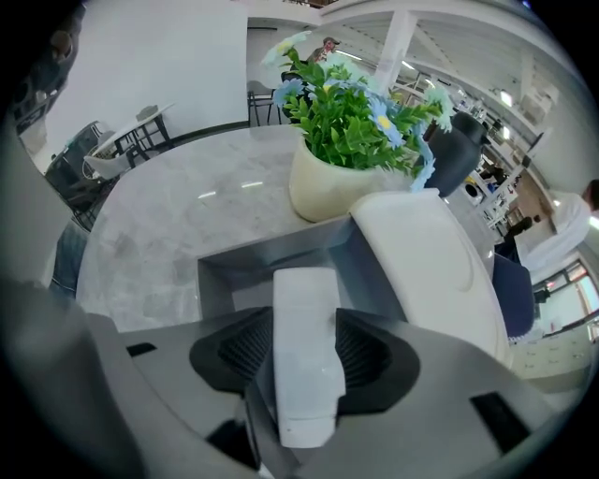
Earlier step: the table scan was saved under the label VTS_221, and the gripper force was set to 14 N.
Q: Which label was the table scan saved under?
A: VTS_221
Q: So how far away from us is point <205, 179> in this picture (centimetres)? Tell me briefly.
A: Roughly 22 centimeters.
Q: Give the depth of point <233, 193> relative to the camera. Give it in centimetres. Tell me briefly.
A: Maybe 21 centimeters.
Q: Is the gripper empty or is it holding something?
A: The gripper is holding a white object.
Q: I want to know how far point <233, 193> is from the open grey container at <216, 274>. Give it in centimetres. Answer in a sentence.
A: I get 15 centimeters.
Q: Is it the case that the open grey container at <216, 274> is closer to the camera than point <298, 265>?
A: yes
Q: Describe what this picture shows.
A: A gripper holds a white object over an open grey container on a marbled table, with a white lid-like piece and a pot of artificial-looking flowers beside it and a bright room with people behind.
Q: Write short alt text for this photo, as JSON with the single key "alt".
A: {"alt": "Wrist-camera view of a gripper at a marbled table with a pot of blue and white flowers"}
